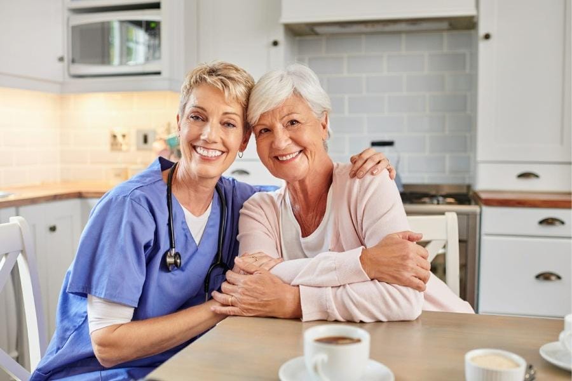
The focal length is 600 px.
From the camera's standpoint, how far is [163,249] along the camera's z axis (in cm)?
142

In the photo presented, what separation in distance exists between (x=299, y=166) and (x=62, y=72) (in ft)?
7.95

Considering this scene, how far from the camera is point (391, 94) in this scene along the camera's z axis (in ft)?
11.5

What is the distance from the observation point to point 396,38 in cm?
348

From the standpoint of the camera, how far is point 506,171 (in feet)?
10.3

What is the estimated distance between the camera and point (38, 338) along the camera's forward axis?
5.28ft

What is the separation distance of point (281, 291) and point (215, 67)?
595 mm

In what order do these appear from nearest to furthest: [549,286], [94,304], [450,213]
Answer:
[94,304]
[450,213]
[549,286]

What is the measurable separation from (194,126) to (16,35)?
201 cm

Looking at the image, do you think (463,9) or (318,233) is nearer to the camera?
(318,233)

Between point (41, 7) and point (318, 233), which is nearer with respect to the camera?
point (318, 233)

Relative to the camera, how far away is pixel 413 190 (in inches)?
137

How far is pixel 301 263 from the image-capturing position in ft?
4.32

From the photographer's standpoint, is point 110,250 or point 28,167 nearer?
point 110,250

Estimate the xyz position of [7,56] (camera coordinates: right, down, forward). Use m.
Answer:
(-1.38, -0.66, 2.96)

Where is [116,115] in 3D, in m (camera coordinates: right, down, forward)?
(-1.06, -0.47, 3.73)

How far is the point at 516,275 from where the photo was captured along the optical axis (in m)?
2.83

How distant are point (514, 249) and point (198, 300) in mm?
1858

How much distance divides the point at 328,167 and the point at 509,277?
164cm

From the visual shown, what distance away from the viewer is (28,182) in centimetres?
349

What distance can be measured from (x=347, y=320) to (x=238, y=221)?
1.68ft

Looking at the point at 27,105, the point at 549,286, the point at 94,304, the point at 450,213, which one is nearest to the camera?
the point at 94,304

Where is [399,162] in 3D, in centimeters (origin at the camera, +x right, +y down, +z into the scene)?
(66, -17, 350)
